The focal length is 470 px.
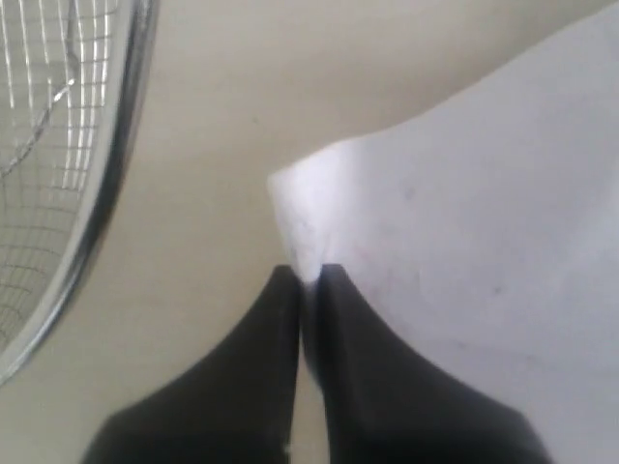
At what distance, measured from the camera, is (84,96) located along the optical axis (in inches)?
6.52

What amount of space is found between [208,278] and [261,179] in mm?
43

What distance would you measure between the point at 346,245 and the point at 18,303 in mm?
128

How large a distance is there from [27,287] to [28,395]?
4.5cm

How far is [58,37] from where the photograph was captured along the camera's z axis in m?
0.162

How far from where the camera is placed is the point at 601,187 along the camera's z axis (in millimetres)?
150

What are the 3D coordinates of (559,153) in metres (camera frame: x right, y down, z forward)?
(0.080, -0.018, 0.153)

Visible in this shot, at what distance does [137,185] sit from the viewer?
0.560 ft

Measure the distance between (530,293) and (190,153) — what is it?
0.406 ft

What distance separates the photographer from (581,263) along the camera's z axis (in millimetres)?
153

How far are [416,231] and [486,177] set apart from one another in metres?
0.028

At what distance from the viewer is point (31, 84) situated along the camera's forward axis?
0.165 meters

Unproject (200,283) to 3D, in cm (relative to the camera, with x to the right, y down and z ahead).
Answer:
(-4.0, 2.7, 17.6)

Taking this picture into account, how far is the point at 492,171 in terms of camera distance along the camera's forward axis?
155 millimetres

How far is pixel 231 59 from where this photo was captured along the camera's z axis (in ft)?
0.526

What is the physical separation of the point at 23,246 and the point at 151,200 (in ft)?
0.172

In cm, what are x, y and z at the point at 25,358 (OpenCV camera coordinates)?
(-11.0, 5.7, 18.7)

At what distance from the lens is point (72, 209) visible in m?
0.174
